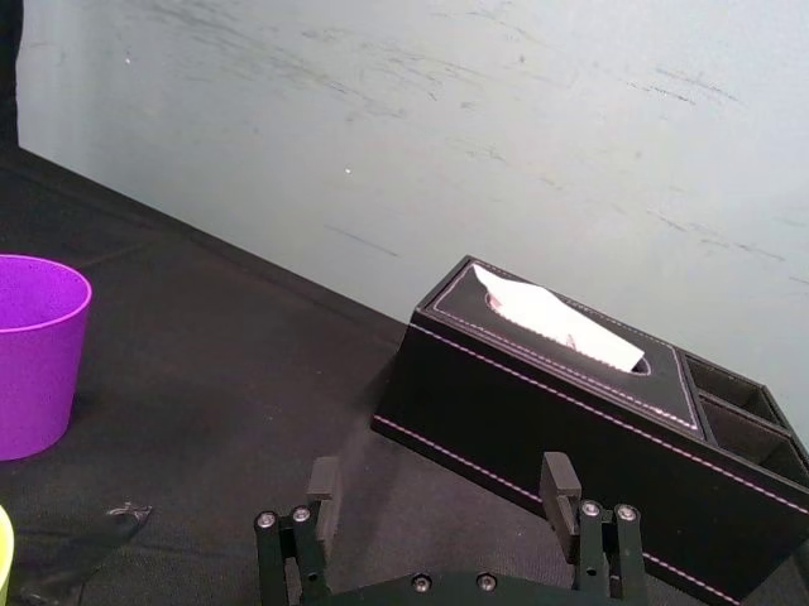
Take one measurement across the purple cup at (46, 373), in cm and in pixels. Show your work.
Physical size: about 9.2 cm
Endpoints: (46, 260), (46, 447)
Size in pixels = 447 - 260 = 187 px
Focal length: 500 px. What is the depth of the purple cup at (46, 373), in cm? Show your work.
Depth = focal length * physical size / size in pixels = 500 * 9.2 / 187 = 24.6 cm
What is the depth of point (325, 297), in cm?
46.3
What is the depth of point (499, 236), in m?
0.666
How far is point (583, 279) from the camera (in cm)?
64.8
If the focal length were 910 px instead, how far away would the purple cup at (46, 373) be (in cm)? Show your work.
Depth = focal length * physical size / size in pixels = 910 * 9.2 / 187 = 44.8 cm
